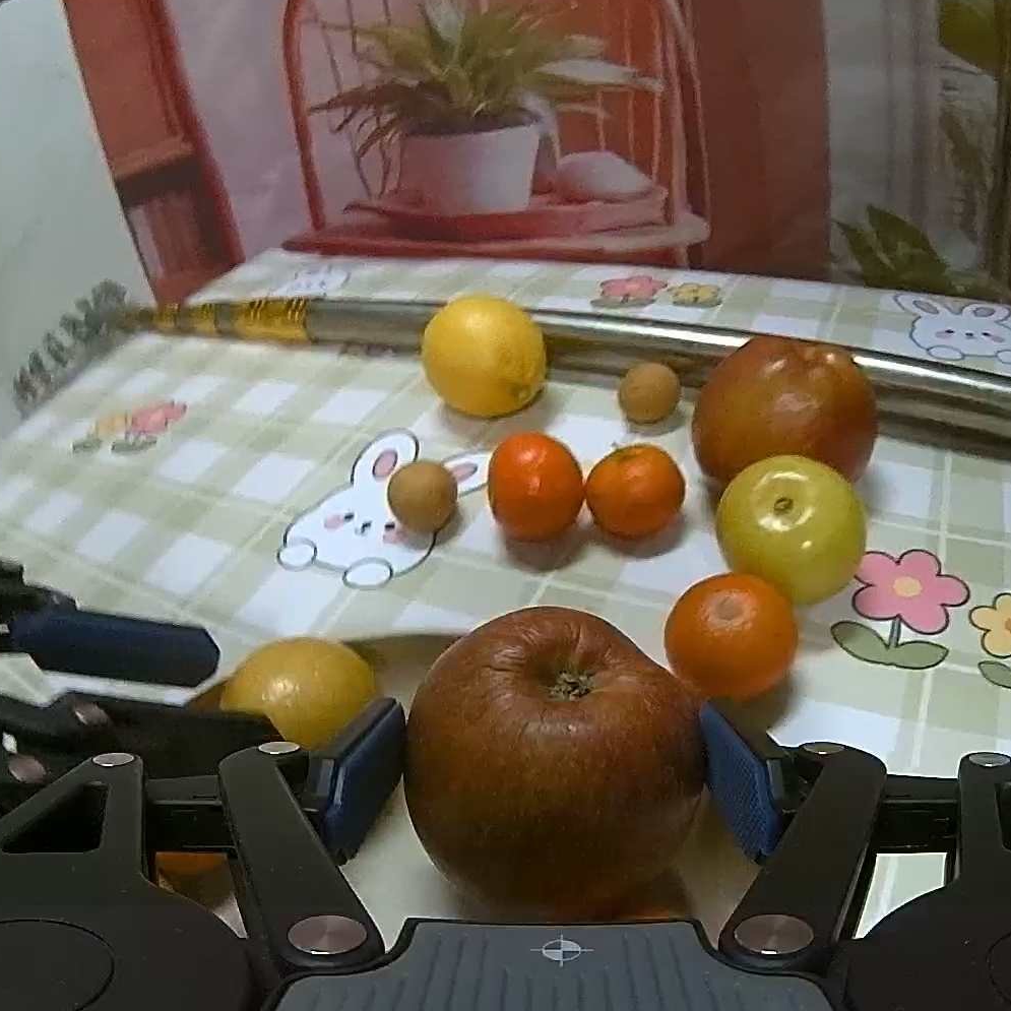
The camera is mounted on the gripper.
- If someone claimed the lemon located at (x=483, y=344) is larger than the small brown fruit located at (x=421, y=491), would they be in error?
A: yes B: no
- B
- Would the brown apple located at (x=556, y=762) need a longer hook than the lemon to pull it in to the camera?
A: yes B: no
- B
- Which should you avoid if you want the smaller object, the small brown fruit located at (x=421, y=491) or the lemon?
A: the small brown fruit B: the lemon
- B
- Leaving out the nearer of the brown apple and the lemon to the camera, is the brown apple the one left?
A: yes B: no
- B
